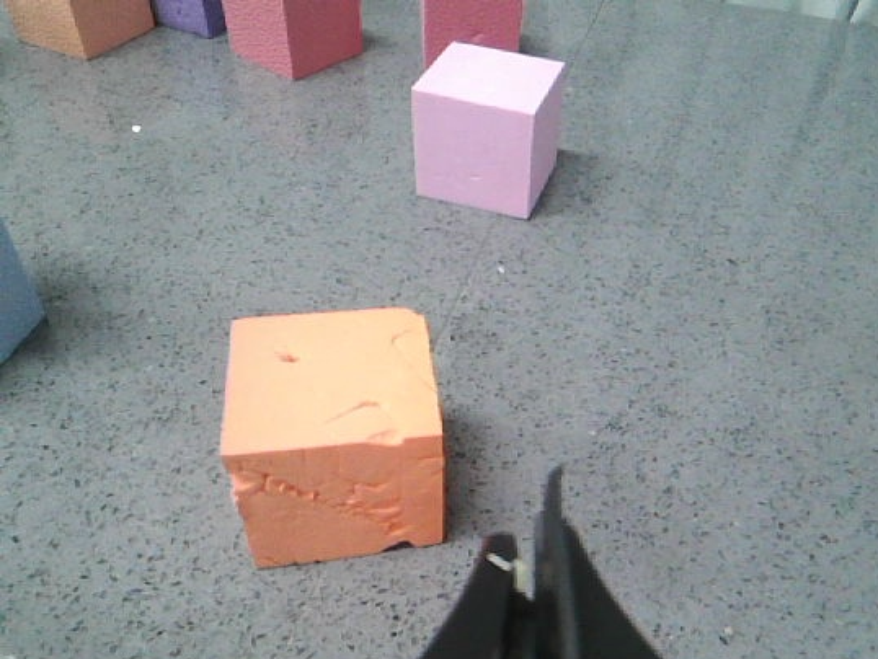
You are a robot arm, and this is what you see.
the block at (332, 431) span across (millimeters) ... 62
